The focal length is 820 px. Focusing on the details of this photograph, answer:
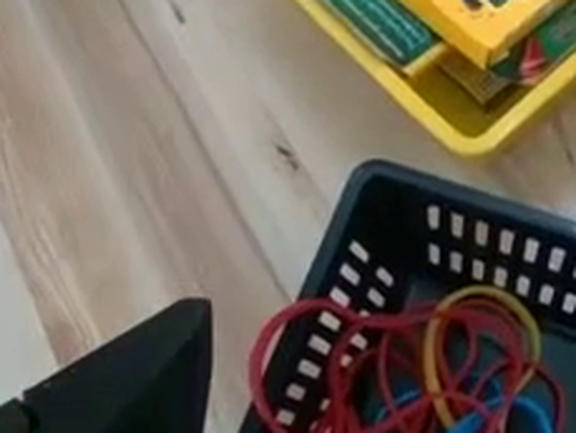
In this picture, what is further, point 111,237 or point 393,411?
point 111,237

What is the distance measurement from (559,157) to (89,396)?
0.713ft

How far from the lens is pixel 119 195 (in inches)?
11.67

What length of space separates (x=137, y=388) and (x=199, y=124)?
225 mm

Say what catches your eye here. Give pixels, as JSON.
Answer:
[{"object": "black mesh tray", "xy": [537, 260]}]

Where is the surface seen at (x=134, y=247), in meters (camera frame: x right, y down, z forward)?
(-0.053, 0.011, 0.289)

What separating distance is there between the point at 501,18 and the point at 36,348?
0.188m

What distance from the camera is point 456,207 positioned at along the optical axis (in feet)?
0.702

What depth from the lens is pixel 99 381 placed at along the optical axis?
80 millimetres

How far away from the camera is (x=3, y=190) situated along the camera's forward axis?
1.013 ft

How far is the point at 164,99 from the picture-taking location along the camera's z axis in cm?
30.4

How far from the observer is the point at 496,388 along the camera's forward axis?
0.237m

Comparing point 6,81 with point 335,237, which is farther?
point 6,81

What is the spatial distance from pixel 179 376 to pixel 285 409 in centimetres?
13.1

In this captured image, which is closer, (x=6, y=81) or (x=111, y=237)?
(x=111, y=237)

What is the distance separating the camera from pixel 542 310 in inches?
9.52

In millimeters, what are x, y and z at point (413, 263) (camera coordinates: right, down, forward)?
(39, 14, 250)

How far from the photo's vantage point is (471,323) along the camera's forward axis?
9.52 inches
